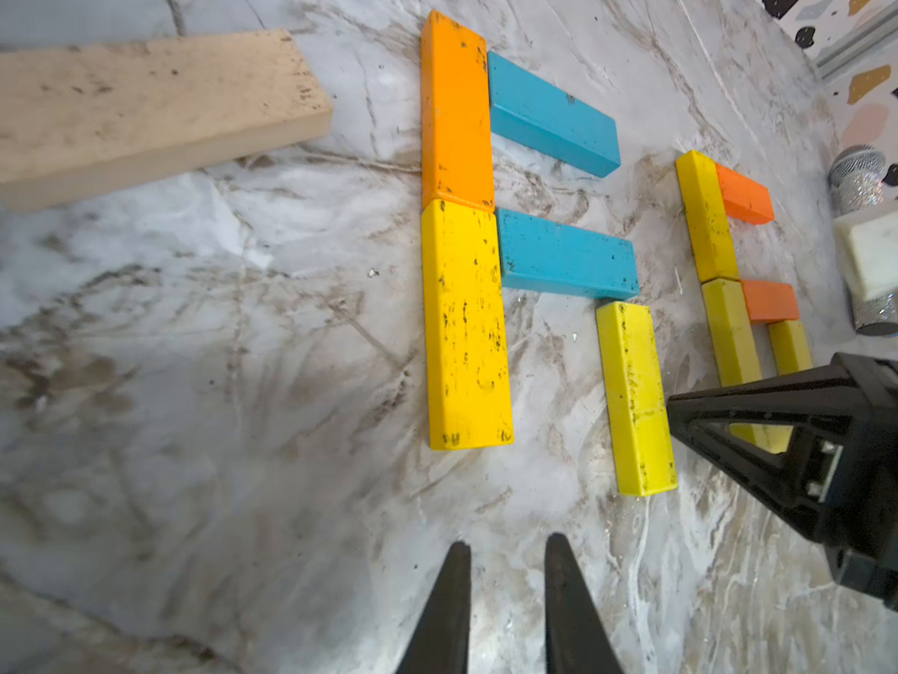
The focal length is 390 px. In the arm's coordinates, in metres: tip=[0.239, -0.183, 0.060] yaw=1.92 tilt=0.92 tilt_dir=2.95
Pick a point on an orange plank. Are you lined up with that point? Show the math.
Orange plank: at (455, 110)
Spot straight below the gripper: (411, 531)
Offset right in the image ≈ 0.004 m
Offset up in the image ≈ 0.156 m
Image right, in the arm's axes = (cos(yaw), sin(yaw)) = (cos(1.92), sin(1.92)) = (-0.342, 0.940)
Image up, in the arm's axes = (-sin(yaw), cos(yaw)) = (-0.940, -0.342)
Move = offset right · image right + offset up · image up = 0.004 · (-0.342, 0.940) + 0.156 · (-0.940, -0.342) = (-0.148, -0.050) m
Target = tip + move = (0.239, -0.183) + (-0.148, -0.050) = (0.091, -0.233) m
Length of the move = √((-0.148)² + (-0.050)²) = 0.156 m
Lined up (within 0.02 m)? 0.156 ≥ 0.02, so no
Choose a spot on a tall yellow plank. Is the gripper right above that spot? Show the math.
Tall yellow plank: at (465, 328)
Spot straight below the gripper: (411, 531)
Offset right in the image ≈ 0.010 m
Offset up in the image ≈ 0.066 m
Image right, in the arm's axes = (cos(yaw), sin(yaw)) = (cos(1.92), sin(1.92)) = (-0.342, 0.940)
Image up, in the arm's axes = (-sin(yaw), cos(yaw)) = (-0.940, -0.342)
Move = offset right · image right + offset up · image up = 0.010 · (-0.342, 0.940) + 0.066 · (-0.940, -0.342) = (-0.065, -0.013) m
Target = tip + move = (0.239, -0.183) + (-0.065, -0.013) = (0.174, -0.196) m
Length of the move = √((-0.065)² + (-0.013)²) = 0.066 m
Lined up (within 0.02 m)? 0.066 ≥ 0.02, so no
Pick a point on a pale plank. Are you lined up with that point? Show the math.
Pale plank: at (124, 104)
Spot straight below the gripper: (411, 531)
Offset right in the image ≈ -0.094 m
Offset up in the image ≈ 0.108 m
Image right, in the arm's axes = (cos(yaw), sin(yaw)) = (cos(1.92), sin(1.92)) = (-0.342, 0.940)
Image up, in the arm's axes = (-sin(yaw), cos(yaw)) = (-0.940, -0.342)
Move = offset right · image right + offset up · image up = -0.094 · (-0.342, 0.940) + 0.108 · (-0.940, -0.342) = (-0.069, -0.125) m
Target = tip + move = (0.239, -0.183) + (-0.069, -0.125) = (0.170, -0.308) m
Length of the move = √((-0.069)² + (-0.125)²) = 0.143 m
Lined up (within 0.02 m)? 0.143 ≥ 0.02, so no
